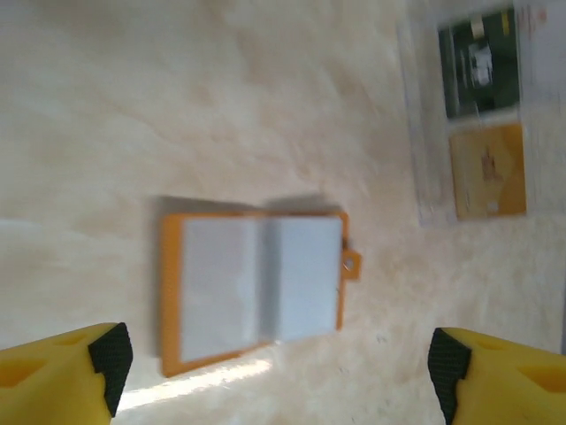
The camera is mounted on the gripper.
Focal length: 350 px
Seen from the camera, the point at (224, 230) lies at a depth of 10 inches.
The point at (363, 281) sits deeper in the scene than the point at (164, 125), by 4 inches.
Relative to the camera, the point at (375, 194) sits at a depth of 13 inches.
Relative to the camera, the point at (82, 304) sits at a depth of 8 inches.
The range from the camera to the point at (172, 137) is 9 inches.
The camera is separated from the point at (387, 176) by 13 inches.
